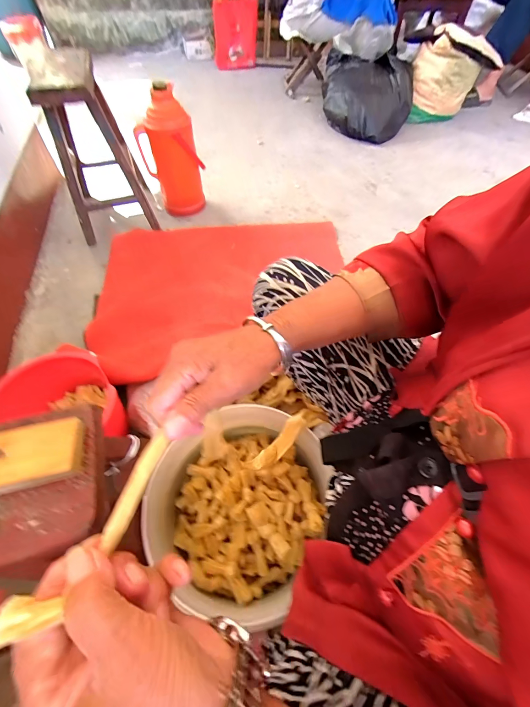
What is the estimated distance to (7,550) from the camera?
0.227 meters

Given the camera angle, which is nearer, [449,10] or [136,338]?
[136,338]

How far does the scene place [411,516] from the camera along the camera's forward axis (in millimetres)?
226

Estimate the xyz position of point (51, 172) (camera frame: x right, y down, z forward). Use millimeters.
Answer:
(-871, -738, 1231)

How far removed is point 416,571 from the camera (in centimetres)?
21.7

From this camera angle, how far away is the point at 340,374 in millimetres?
394

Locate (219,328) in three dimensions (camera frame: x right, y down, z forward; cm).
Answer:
(-11.3, -6.2, 74.4)

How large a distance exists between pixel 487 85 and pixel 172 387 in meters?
2.849

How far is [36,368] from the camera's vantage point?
0.593 metres

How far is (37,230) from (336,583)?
52.03 inches

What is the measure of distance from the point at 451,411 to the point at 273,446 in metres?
0.293

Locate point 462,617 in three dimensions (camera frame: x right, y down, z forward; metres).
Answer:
(0.128, 0.172, 0.196)

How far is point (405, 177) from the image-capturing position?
145.5cm

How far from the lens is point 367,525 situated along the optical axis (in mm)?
283

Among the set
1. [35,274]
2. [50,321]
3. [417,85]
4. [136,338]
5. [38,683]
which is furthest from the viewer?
[417,85]

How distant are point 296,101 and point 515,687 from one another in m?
2.614

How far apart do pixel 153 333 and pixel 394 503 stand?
2.240 ft

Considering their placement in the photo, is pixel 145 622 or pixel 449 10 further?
pixel 449 10

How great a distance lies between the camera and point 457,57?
1559 mm

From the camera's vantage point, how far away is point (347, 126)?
1606 millimetres

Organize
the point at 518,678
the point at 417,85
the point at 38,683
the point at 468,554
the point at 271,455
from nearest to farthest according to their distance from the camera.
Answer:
the point at 38,683 < the point at 518,678 < the point at 468,554 < the point at 271,455 < the point at 417,85

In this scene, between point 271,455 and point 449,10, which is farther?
point 449,10

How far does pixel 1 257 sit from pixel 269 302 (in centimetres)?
97.3
